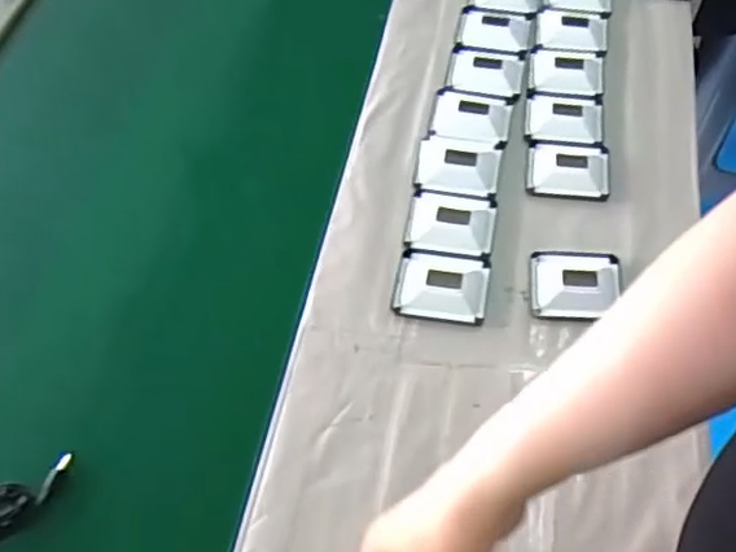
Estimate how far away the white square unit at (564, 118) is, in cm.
79.6
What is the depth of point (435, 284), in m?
0.67
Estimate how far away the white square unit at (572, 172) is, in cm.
75.6
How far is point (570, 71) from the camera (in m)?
0.83
